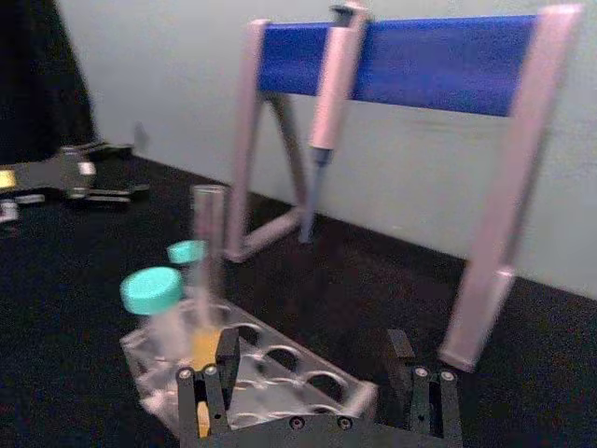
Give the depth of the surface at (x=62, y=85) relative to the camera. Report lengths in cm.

Around 86.2 cm.

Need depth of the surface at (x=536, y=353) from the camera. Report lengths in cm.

32.9 cm.

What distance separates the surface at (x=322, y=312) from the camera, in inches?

It's 15.1 in away.

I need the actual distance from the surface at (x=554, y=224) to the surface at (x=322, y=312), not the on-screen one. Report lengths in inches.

Estimated: 10.4 in.

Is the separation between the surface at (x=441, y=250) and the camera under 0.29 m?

no

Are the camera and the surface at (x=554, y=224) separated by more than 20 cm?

yes

